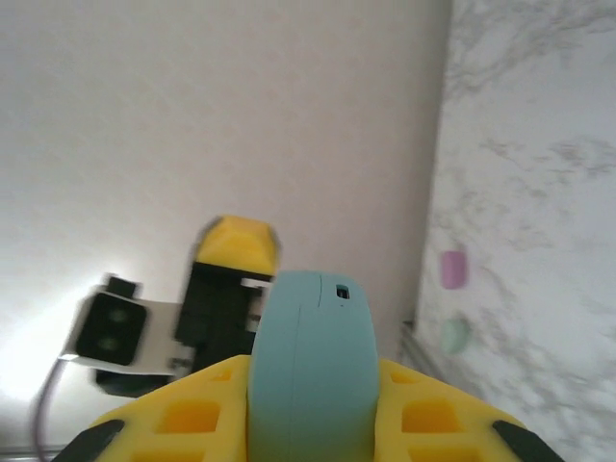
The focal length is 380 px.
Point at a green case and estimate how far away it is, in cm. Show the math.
Position in the image: (454, 335)
Opposite edges: (455, 318), (455, 353)
Size in pixels = 353 − 318 = 35 px
Physical size ≈ 5.4 cm
Distance = focal length × physical size / size in pixels = 380 × 5.4 / 35 = 58.6 cm
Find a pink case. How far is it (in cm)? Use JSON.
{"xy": [452, 270], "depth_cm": 56.7}
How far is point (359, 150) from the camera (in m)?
0.727
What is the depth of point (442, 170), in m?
0.657
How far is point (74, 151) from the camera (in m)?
0.650
